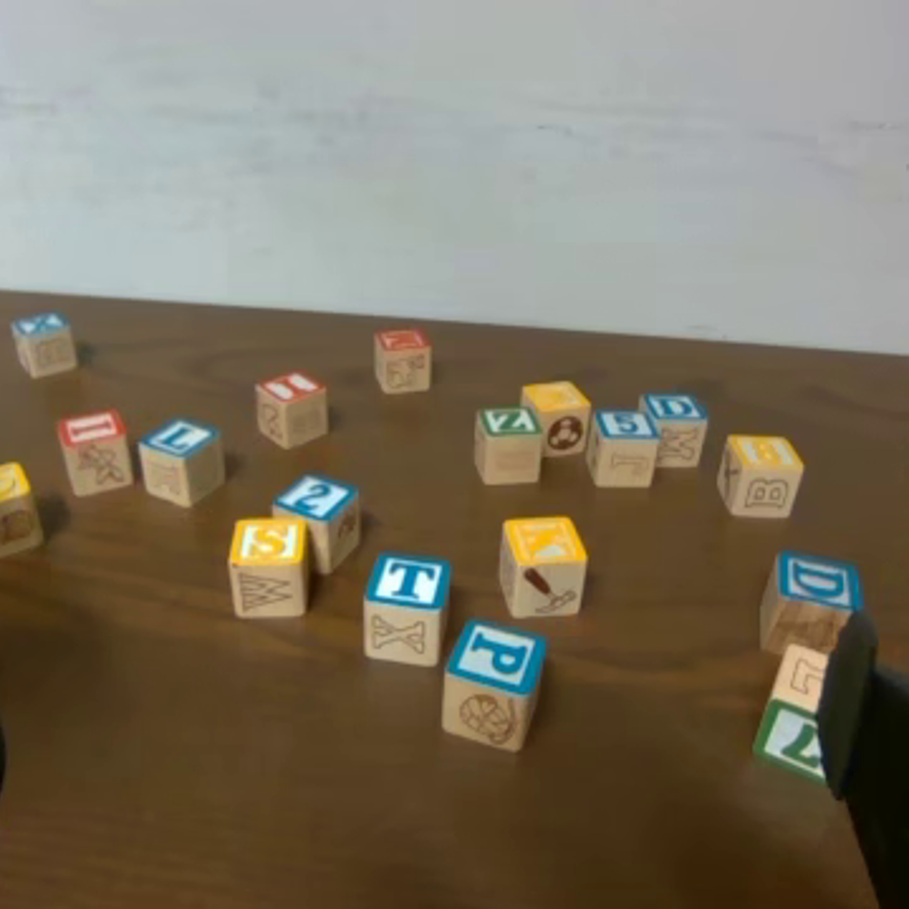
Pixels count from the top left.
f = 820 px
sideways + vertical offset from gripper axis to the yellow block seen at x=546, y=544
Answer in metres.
0.06 metres to the right / 0.11 metres down
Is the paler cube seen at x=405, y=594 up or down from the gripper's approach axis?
down
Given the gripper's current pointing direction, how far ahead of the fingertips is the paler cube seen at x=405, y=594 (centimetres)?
~19 centimetres
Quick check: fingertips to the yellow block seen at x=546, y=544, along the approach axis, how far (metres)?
~0.23 metres
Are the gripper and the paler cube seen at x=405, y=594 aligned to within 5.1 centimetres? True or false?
false
